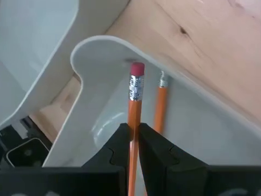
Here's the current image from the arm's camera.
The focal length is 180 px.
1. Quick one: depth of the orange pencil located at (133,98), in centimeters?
10.1 cm
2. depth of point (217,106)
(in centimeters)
13.8 cm
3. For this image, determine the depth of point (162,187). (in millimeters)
61 mm
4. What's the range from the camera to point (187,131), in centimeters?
15.6 cm
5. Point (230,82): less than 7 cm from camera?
no
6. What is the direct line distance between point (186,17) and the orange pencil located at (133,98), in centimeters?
8.0 cm
